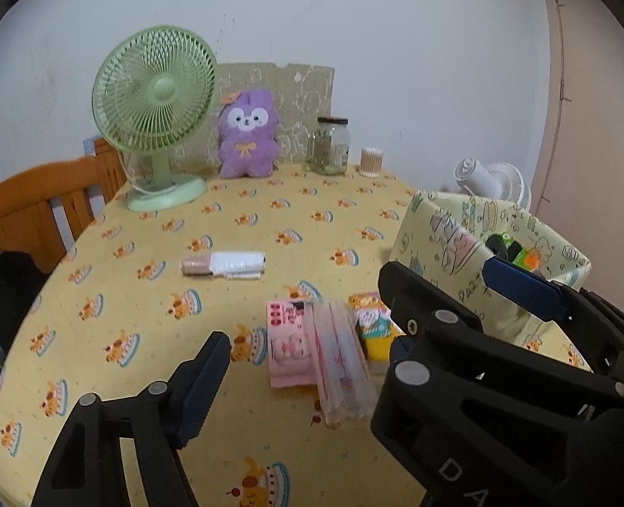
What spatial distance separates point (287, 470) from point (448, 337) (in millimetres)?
130

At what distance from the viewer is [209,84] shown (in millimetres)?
353

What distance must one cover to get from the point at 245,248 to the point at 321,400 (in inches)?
8.66

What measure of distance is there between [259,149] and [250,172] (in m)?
0.057

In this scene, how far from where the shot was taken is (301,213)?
0.415 m

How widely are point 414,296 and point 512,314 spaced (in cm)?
10.7

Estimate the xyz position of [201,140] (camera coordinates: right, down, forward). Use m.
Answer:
(-0.277, -0.288, 0.583)

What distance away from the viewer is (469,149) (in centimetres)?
79.2

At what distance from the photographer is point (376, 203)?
476mm

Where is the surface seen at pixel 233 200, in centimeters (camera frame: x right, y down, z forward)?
(-14.1, -9.7, 45.4)

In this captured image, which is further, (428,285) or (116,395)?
(116,395)

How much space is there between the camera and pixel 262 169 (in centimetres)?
55.6

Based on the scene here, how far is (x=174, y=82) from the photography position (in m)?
0.290

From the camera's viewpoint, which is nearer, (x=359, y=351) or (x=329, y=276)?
(x=359, y=351)

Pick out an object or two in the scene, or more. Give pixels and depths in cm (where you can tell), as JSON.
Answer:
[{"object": "pink packet", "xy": [288, 344], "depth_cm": 19.2}, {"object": "clear striped packet", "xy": [340, 374]}]

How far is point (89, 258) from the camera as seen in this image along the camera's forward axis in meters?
0.276

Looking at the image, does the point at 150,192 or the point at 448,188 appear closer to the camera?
the point at 150,192

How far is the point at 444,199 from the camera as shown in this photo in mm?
250
